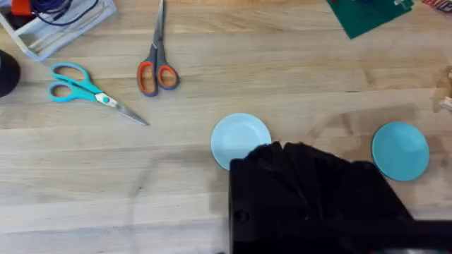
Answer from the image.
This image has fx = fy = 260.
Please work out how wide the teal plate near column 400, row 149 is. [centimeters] 11.6
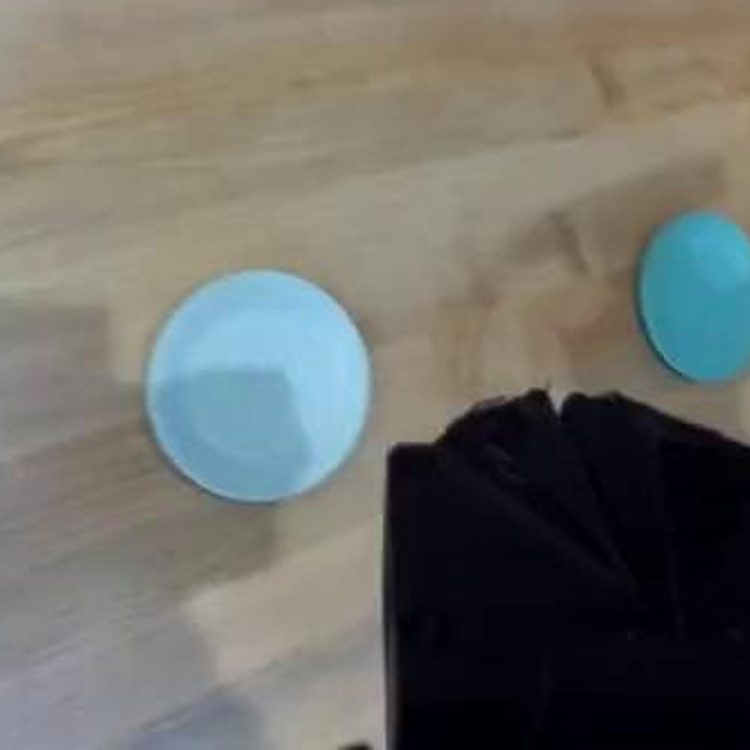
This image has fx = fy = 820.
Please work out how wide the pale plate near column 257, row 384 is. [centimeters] 11.6
